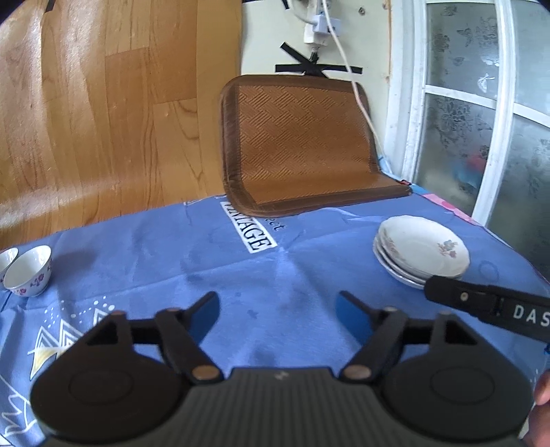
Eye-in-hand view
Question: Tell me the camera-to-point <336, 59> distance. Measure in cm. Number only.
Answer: 47.9

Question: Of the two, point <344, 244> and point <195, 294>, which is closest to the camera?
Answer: point <195, 294>

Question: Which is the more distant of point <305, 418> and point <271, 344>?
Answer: point <271, 344>

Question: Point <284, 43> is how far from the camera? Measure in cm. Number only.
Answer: 42.1

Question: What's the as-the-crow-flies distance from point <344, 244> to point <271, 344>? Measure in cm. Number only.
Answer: 16.1

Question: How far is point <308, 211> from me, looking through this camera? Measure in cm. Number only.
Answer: 38.9

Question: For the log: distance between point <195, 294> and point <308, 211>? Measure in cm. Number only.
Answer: 21.9

